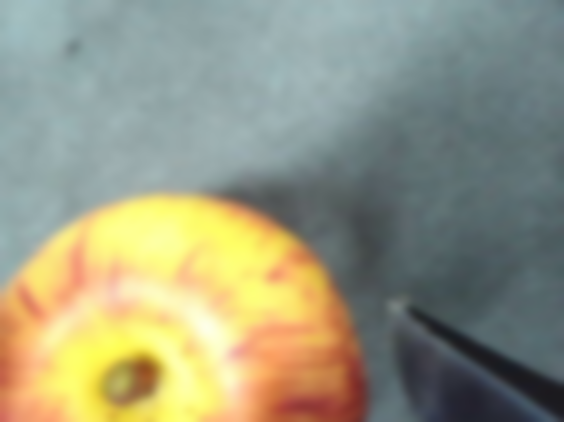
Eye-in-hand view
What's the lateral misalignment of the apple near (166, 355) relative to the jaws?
left by 5 mm
